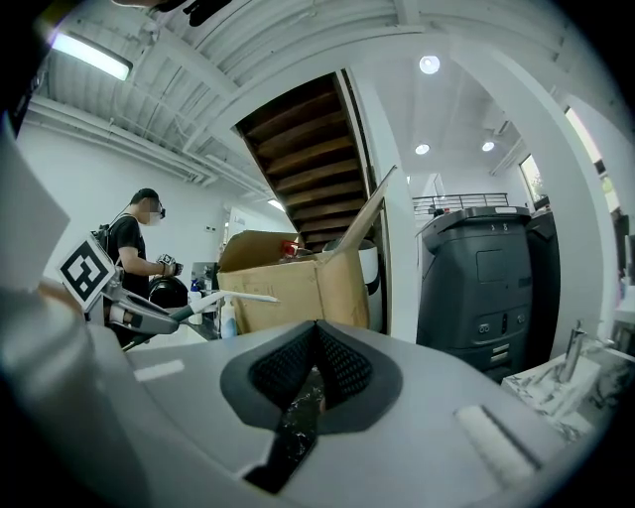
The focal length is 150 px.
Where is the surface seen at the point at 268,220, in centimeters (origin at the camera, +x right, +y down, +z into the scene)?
(-121.6, -71.8, 360.4)

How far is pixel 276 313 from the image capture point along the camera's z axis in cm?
40.8

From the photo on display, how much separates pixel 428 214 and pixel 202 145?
641.4cm

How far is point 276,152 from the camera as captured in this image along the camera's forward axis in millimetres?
1635

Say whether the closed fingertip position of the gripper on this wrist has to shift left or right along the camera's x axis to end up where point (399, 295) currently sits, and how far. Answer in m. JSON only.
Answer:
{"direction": "right", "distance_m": 0.300}

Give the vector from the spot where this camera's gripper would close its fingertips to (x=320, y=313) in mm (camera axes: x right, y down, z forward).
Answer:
(16, 99, 236)

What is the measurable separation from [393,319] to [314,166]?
1816mm

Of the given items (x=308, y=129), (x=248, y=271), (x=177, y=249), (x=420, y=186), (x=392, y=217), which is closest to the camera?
(x=248, y=271)

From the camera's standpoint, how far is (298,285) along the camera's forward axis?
36.7 cm

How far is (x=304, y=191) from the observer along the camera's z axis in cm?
204.3

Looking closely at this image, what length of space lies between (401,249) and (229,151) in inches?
100.12

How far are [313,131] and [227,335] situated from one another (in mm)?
1810

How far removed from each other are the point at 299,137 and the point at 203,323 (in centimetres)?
182.5

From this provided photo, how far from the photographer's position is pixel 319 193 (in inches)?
76.52

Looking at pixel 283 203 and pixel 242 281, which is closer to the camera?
pixel 242 281

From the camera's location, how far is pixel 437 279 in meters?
0.575

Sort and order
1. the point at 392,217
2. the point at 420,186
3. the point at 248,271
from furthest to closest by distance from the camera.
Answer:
the point at 420,186
the point at 392,217
the point at 248,271

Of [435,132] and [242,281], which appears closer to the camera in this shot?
[242,281]

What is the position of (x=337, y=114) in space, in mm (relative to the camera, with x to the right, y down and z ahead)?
(205, -1350, 1195)

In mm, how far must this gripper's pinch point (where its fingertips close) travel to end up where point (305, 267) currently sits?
251

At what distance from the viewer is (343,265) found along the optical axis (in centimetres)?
48.3

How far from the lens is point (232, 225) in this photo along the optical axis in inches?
105.86

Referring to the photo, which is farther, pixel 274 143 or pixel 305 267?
pixel 274 143

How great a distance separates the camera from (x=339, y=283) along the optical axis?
1.387ft

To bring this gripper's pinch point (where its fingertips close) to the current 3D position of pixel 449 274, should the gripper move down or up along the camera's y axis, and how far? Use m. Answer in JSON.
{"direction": "down", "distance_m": 0.052}

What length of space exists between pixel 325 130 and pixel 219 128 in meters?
1.188

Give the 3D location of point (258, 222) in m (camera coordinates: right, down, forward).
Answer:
(-1.361, -0.622, 3.319)
